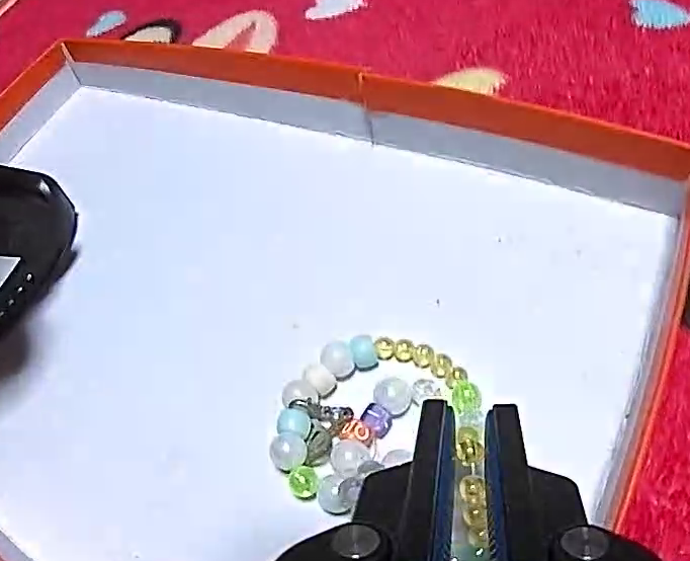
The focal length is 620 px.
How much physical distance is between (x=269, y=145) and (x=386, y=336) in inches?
3.97

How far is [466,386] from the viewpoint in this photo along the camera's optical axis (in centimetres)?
16.1

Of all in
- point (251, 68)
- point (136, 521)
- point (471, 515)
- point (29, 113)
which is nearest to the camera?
point (471, 515)

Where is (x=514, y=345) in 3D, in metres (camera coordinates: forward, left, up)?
(0.167, -0.047, -0.018)

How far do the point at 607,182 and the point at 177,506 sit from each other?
0.535ft

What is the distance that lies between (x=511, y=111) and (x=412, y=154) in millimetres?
44

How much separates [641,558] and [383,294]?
124 mm

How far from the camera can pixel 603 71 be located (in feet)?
0.751

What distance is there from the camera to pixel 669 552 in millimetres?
126

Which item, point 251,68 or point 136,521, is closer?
point 136,521

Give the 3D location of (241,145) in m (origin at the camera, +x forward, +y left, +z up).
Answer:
(0.244, 0.043, 0.053)

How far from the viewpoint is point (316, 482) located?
156 mm

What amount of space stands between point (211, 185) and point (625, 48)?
18.3 centimetres

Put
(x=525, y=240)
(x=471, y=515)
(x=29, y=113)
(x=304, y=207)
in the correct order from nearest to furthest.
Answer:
(x=471, y=515) < (x=525, y=240) < (x=304, y=207) < (x=29, y=113)

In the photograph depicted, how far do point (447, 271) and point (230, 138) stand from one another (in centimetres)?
11.4

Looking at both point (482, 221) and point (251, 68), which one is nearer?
point (482, 221)

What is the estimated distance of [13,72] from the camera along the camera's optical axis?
1.197ft

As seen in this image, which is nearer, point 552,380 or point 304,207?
point 552,380

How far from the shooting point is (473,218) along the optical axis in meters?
0.197

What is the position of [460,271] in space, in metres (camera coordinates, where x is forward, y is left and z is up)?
(0.186, -0.035, 0.003)

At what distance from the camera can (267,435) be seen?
0.555ft

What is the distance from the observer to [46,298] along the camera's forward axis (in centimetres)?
22.0

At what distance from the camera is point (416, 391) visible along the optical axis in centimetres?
16.4
